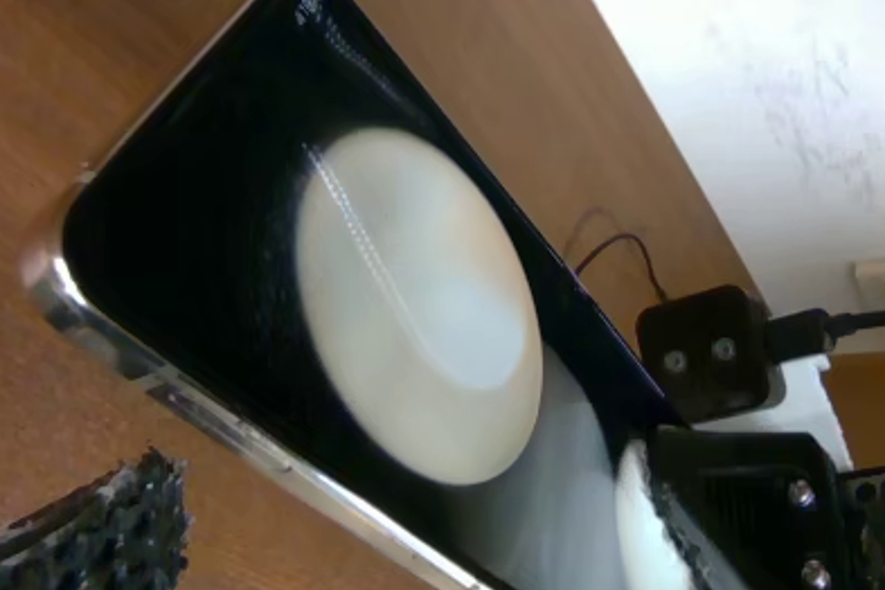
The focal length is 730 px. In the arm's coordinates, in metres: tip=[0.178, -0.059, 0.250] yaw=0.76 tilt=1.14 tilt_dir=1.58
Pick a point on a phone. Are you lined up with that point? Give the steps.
Phone: at (161, 271)
Where the gripper would land, going straight down: (462, 505)
Error right in the image ≈ -0.045 m
Error up in the image ≈ 0.025 m
Image right, in the arm's axes = (cos(yaw), sin(yaw)) = (cos(0.76), sin(0.76)) = (0.725, 0.689)
Image up, in the arm's axes = (-sin(yaw), cos(yaw)) = (-0.689, 0.725)
Move = error right × image right + error up × image up = -0.045 × (0.725, 0.689) + 0.025 × (-0.689, 0.725) = (-0.050, -0.013) m
New position = tip + move = (0.178, -0.059) + (-0.050, -0.013) = (0.128, -0.072) m
Distance to move = √((-0.050)² + (-0.013)²) = 0.052 m
Lined up (within 0.02 m)? 0.052 ≥ 0.02, so no
